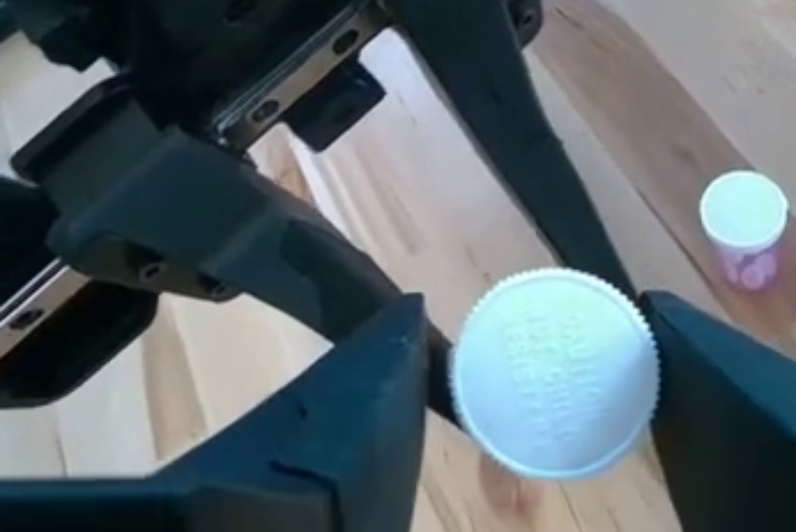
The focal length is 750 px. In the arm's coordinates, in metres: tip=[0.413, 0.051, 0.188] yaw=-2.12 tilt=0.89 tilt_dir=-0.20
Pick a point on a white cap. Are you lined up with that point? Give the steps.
White cap: at (555, 369)
Where the gripper would land, going straight down: (544, 321)
Offset right in the picture ≈ 0.004 m
Offset up in the picture ≈ -0.009 m
Picture right, in the arm's axes = (cos(yaw), sin(yaw)) = (cos(-2.12), sin(-2.12)) = (-0.522, -0.853)
Picture up, in the arm's axes = (-sin(yaw), cos(yaw)) = (0.853, -0.522)
Move = offset right × picture right + offset up × picture up = 0.004 × (-0.522, -0.853) + (-0.009) × (0.853, -0.522) = (-0.010, 0.001) m
Target = tip + move = (0.413, 0.051) + (-0.010, 0.001) = (0.403, 0.052) m
Length of the move = √((-0.010)² + 0.001²) = 0.010 m
Lined up (within 0.02 m)? 0.010 < 0.02, so yes
